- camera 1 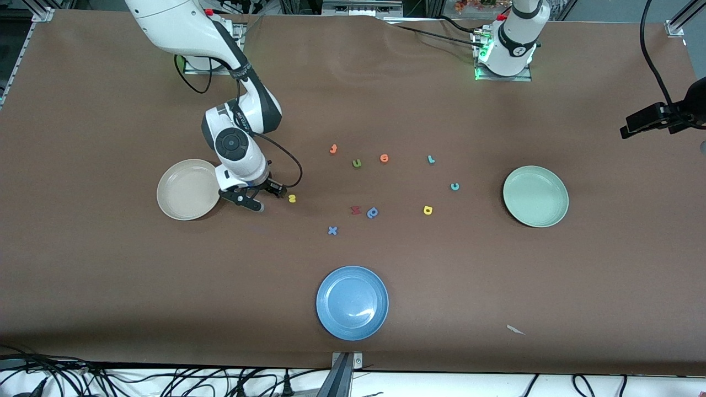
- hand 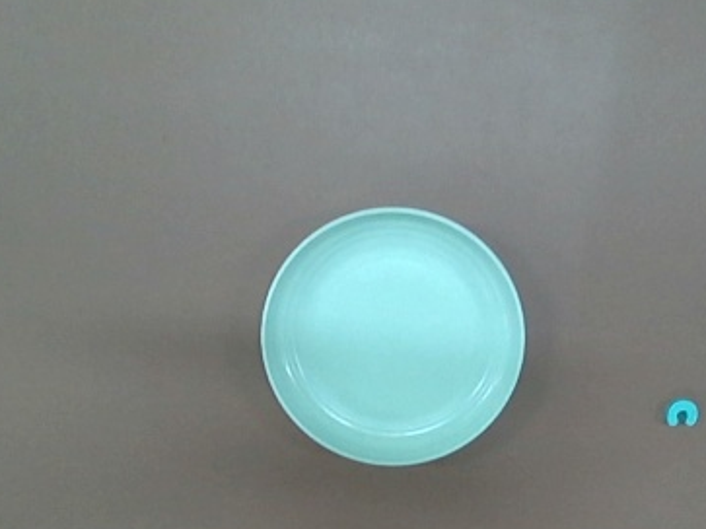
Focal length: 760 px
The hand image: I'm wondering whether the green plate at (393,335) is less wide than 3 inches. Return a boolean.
false
